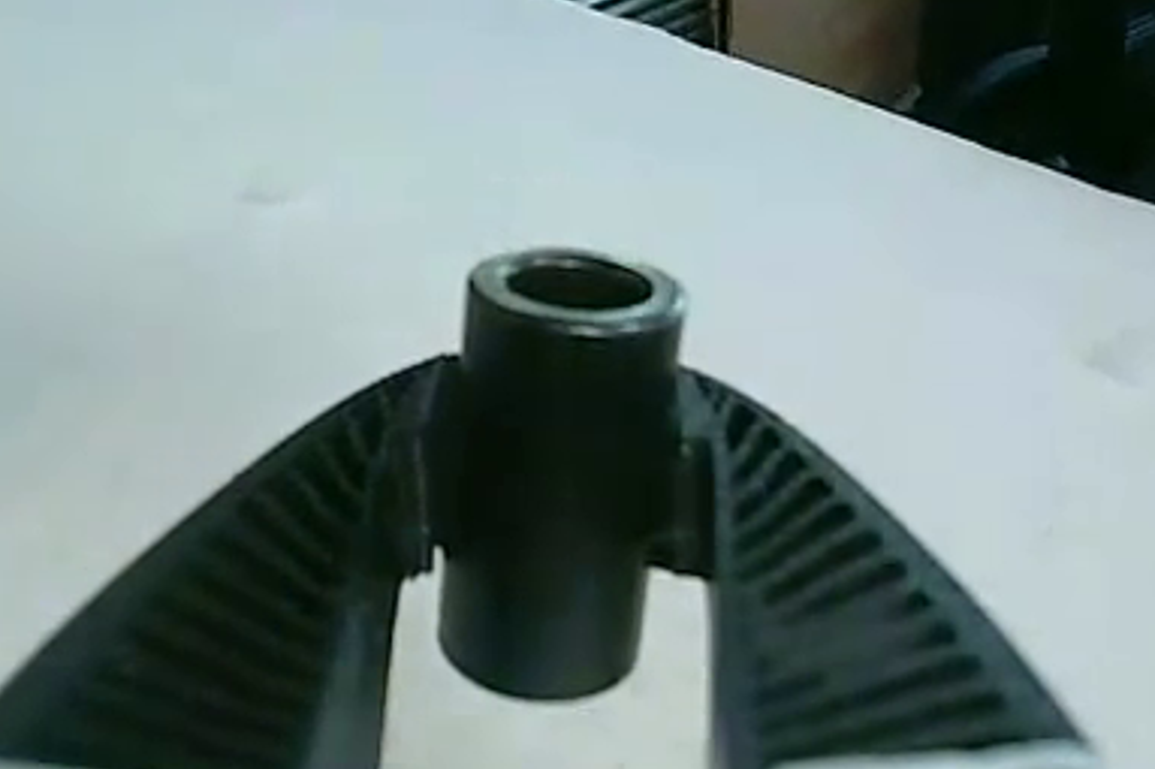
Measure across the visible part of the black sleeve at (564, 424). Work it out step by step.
Actual span ≈ 4.1 cm
Opposite edges: (515, 694), (596, 255)
Apparent span = √((596 − 515)² + (694 − 255)²) = 446 px
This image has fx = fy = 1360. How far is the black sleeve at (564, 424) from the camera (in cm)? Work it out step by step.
Depth = focal length × actual span / apparent span = 1360 × 4.1 / 446 = 12.5 cm
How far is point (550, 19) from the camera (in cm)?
58.8
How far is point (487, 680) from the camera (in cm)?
12.6
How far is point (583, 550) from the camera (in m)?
0.121
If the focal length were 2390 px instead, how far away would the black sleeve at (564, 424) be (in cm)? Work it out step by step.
Depth = focal length × actual span / apparent span = 2390 × 4.1 / 446 = 22.0 cm
